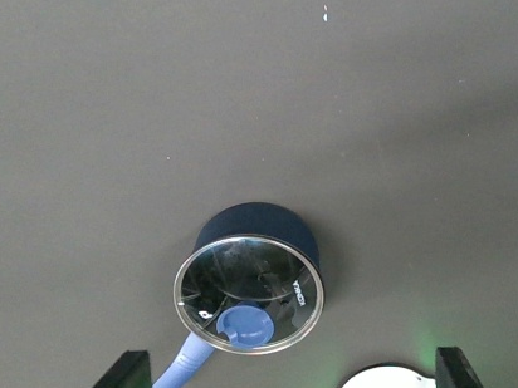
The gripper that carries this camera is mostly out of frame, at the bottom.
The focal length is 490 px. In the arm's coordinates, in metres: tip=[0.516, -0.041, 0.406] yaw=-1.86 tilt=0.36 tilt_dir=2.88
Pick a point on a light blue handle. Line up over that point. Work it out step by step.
Light blue handle: pixel (194, 350)
Where the gripper would land: (311, 90)
Offset right in the image ≈ -0.135 m
Offset up in the image ≈ -0.259 m
Image right, in the arm's axes = (cos(yaw), sin(yaw)) = (cos(-1.86), sin(-1.86)) = (-0.285, -0.958)
Image up, in the arm's axes = (-sin(yaw), cos(yaw)) = (0.958, -0.285)
Move = offset right × image right + offset up × image up = -0.135 × (-0.285, -0.958) + (-0.259) × (0.958, -0.285) = (-0.210, 0.203) m
Goal = tip + move = (0.516, -0.041) + (-0.210, 0.203) = (0.306, 0.162) m
Distance to move = √((-0.210)² + 0.203²) = 0.292 m
Already lined up (within 0.02 m)? 0.292 ≥ 0.02, so no
